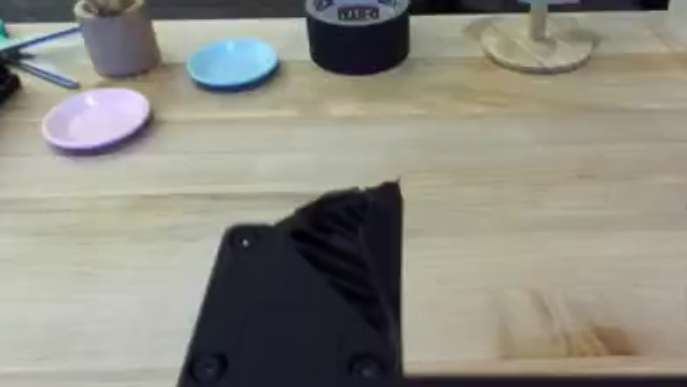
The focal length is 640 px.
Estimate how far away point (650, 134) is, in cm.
49.2
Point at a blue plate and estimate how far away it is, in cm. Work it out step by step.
Pixel: (234, 64)
Edge pixels: (187, 65), (278, 65)
Apparent size = 278 - 187 = 91 px
True size ≈ 8.1 cm
Depth = focal length · true size / apparent size = 640 · 8.1 / 91 = 57.0 cm
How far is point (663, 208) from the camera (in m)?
0.426
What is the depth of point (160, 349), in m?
0.346
